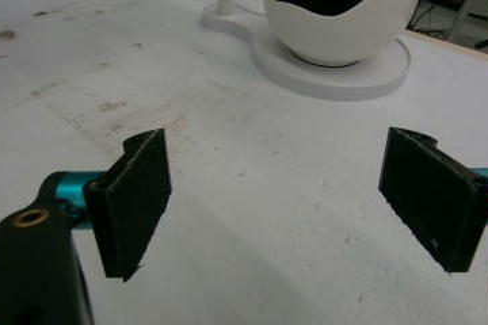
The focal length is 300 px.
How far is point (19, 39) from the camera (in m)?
0.334
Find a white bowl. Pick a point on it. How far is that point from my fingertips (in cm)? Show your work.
Where the fingertips would meet: pixel (275, 179), depth ≈ 11.2 cm
White bowl: pixel (332, 41), depth ≈ 24.3 cm
Forward = object depth - fingertip depth = 24.3 - 11.2 = 13.1 cm
Right of the fingertips ≈ 5.8 cm
Down from the fingertips ≈ -10.7 cm
Distance = sqrt(forward^2 + right^2 + down^2) = sqrt(13.1^2 + 5.8^2 + (-10.7)^2) = 17.9 cm
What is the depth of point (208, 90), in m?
0.273
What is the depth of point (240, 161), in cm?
21.2
